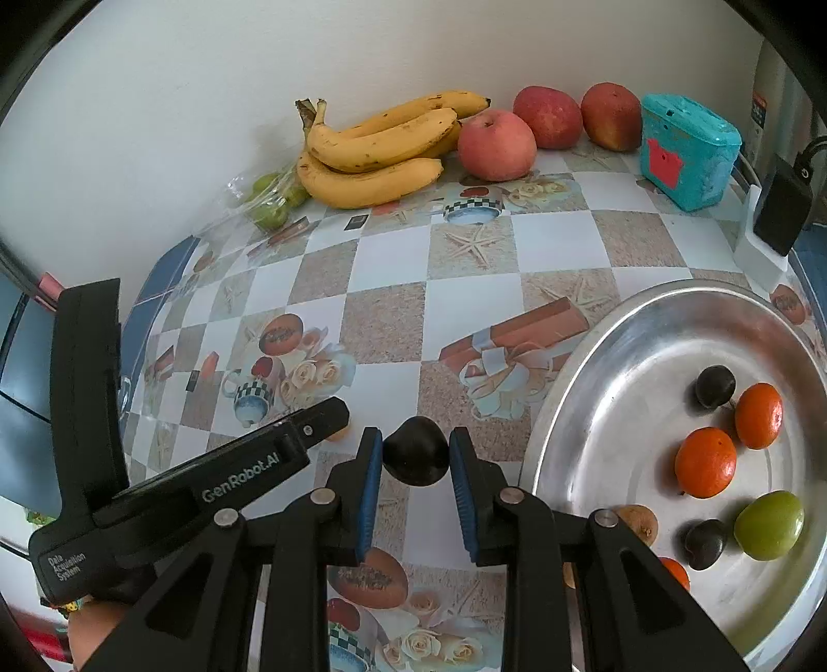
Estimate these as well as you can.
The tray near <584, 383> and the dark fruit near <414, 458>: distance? 0.087 m.
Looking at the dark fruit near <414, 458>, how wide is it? 0.027 m.
